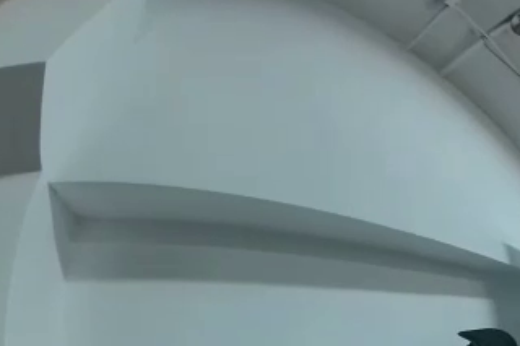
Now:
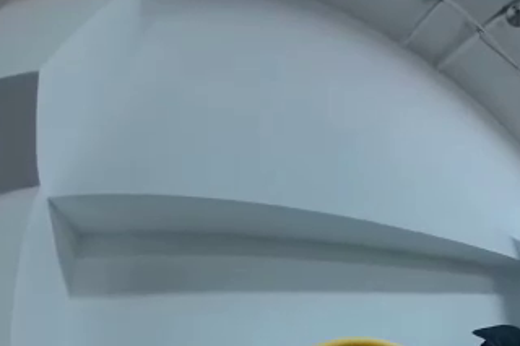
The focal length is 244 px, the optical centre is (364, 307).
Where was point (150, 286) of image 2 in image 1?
[145, 273]
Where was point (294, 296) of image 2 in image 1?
[285, 290]
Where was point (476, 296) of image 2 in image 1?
[468, 300]
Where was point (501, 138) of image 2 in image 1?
[501, 146]
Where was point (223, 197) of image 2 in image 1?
[219, 190]
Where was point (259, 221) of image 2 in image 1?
[253, 216]
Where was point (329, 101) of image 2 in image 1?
[329, 101]
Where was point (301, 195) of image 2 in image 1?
[295, 192]
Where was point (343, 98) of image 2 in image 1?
[343, 99]
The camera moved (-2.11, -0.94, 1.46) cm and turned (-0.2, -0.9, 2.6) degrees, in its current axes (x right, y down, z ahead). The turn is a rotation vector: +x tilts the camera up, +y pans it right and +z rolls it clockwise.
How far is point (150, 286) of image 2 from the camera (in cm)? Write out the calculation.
In image 1: (145, 273)
Lens distortion: too large to triangulate
Estimated depth ≈ 43.2 cm
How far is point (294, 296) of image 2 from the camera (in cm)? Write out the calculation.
In image 1: (285, 290)
Lens distortion: small
With the camera's turn undone = (285, 290) rotated by (0.2, 0.9, -2.6) degrees = (288, 293)
Disparity in x = 288 - 294 = -6 px, too small to triangulate
Estimated depth ≈ 61.8 cm
